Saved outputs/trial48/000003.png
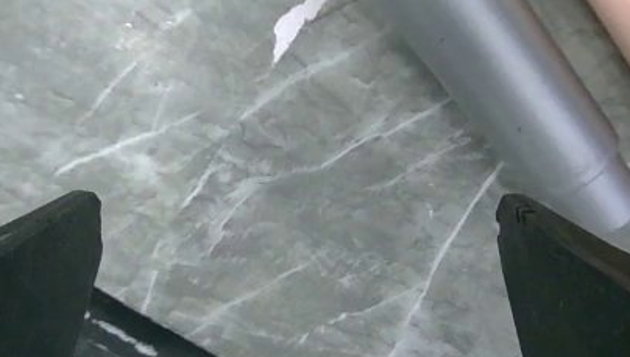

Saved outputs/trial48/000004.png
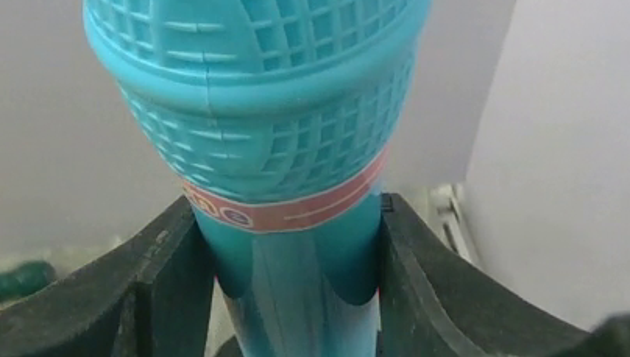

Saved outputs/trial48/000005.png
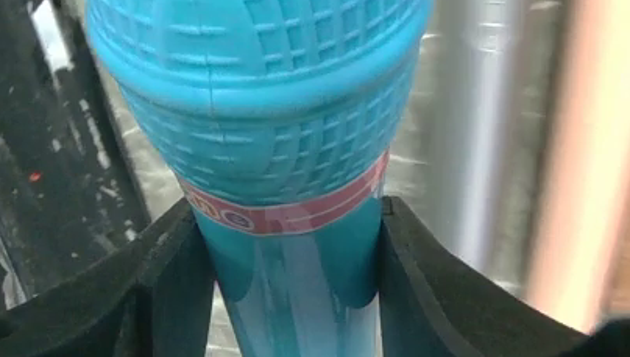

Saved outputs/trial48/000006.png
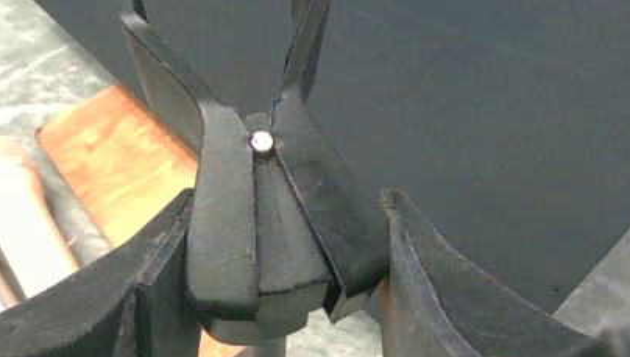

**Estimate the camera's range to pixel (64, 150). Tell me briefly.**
Around 18.7 inches.

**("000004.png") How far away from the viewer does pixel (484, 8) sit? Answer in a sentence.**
I'd estimate 21.2 inches.

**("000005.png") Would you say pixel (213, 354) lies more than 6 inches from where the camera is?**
Yes

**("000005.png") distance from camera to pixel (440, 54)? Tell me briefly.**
Roughly 10.3 inches from the viewpoint.

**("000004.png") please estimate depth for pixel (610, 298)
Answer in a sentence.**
That's 19.0 inches.

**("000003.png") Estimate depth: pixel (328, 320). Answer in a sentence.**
That's 9.6 inches.

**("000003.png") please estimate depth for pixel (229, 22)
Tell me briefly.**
Roughly 8.1 inches.

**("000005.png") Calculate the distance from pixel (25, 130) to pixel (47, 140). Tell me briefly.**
0.4 inches or so.

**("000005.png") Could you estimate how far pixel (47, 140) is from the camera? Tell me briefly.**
Somewhere near 11.8 inches.

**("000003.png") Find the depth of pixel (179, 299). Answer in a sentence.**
Its depth is about 9.5 inches.

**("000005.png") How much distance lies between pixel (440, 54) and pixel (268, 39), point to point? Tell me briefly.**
7.8 inches or so.

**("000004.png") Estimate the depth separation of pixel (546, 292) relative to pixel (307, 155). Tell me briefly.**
Just about 19.3 inches.

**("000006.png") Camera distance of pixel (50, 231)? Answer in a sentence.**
It's roughly 16.7 inches from the lens.

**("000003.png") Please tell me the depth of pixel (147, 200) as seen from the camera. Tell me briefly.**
Roughly 9.0 inches from the viewpoint.

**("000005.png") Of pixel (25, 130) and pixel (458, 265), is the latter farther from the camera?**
No

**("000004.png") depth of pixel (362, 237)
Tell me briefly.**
Somewhere near 4.6 inches.

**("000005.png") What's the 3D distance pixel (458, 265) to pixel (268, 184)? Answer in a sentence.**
It's about 1.2 inches.

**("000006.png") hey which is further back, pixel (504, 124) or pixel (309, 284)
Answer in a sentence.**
Pixel (504, 124) is the farther one.

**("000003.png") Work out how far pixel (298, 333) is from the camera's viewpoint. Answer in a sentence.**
It's 9.7 inches away.

